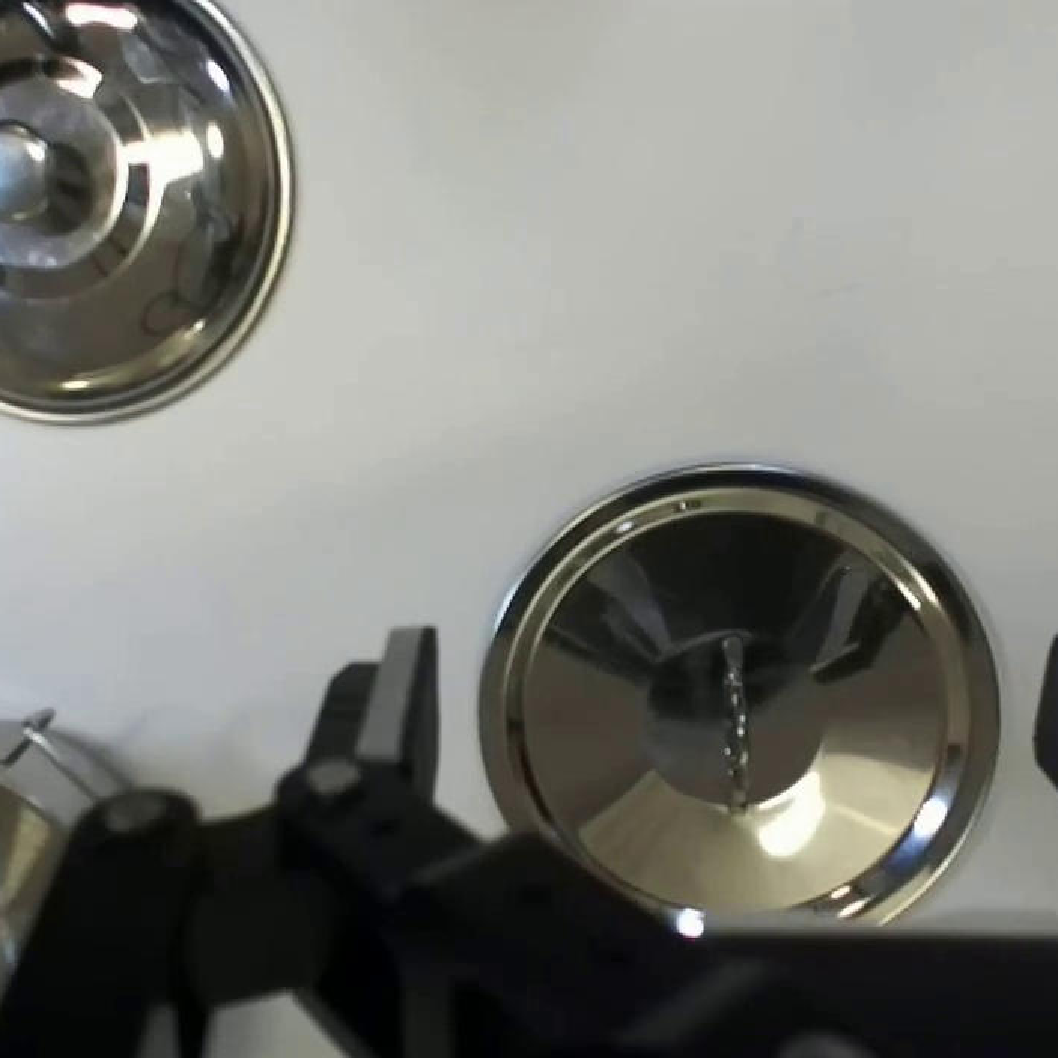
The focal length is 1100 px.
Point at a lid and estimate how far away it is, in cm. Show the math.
Pixel: (738, 682)
Edges: (483, 678), (997, 702)
Span in pixels = √((997 − 483)² + (702 − 678)²) = 515 px
True span ≈ 10.1 cm
Distance = focal length × true span / span in pixels = 1100 × 10.1 / 515 = 21.6 cm
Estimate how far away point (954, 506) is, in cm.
21.3
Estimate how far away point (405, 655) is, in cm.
14.5
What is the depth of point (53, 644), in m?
0.235
